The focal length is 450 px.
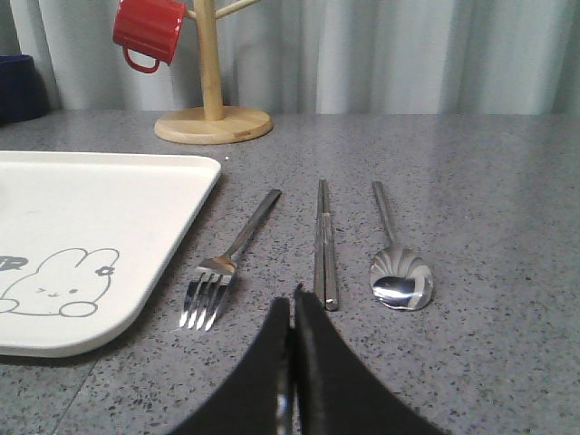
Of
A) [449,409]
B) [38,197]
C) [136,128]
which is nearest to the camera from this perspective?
[449,409]

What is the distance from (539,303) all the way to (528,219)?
0.109m

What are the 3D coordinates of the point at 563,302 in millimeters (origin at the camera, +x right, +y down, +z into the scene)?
(157, 54, 257)

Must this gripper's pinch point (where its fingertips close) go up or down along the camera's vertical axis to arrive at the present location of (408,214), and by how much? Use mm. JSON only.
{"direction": "up", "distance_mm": 26}

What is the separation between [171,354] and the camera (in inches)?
8.77

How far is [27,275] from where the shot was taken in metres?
0.283

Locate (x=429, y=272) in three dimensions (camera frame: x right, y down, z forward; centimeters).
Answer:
(8.5, 3.9, 26.8)

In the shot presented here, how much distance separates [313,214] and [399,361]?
0.528 ft

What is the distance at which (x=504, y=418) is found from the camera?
18.8 centimetres

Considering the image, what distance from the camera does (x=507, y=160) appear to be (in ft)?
1.522

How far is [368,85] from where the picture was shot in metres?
0.637

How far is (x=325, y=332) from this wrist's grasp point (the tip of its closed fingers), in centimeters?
2.6

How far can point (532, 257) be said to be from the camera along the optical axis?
299 mm

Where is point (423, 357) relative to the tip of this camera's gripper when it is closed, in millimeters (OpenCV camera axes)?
(64, 42, 103)

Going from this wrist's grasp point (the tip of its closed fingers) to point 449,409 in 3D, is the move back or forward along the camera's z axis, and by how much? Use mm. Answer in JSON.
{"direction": "forward", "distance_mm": 76}

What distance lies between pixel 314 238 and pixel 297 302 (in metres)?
0.217

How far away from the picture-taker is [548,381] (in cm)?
20.6

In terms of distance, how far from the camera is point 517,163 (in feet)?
1.495

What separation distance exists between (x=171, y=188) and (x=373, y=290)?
0.714ft

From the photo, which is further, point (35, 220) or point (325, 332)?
point (35, 220)

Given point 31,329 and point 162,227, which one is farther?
point 162,227

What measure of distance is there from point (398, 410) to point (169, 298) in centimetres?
21.6

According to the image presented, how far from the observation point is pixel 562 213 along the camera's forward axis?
0.356 meters

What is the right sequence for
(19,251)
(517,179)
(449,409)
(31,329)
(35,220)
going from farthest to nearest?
(517,179) > (35,220) > (19,251) > (31,329) > (449,409)

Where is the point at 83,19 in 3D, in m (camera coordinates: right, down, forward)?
(-0.284, -0.262, 0.630)

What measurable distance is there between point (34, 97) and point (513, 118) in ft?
2.168

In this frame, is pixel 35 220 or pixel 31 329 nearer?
pixel 31 329
